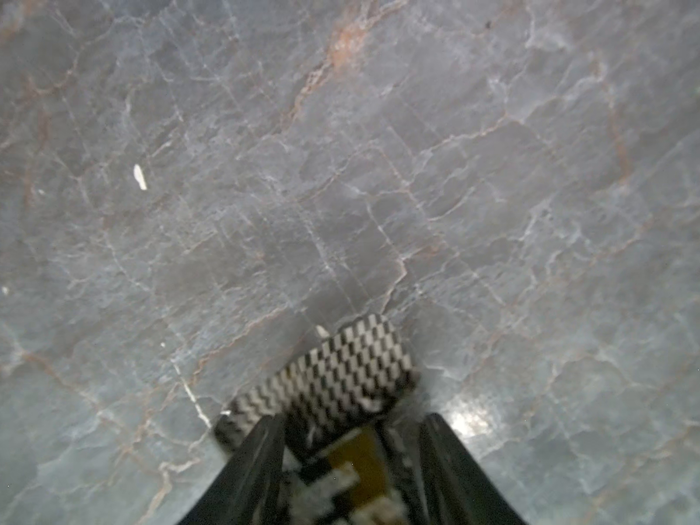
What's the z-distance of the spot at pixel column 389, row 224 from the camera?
10.0 cm.
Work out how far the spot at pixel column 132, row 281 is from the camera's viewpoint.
10.4 cm.
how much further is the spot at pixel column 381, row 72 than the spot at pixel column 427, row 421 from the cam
2.2 cm.
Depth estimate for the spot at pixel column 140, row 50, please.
10.5 cm.
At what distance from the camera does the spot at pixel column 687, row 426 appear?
9.4 cm.
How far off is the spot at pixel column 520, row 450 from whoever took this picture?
9.6 cm.
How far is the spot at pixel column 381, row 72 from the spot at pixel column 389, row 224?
4.9 cm.
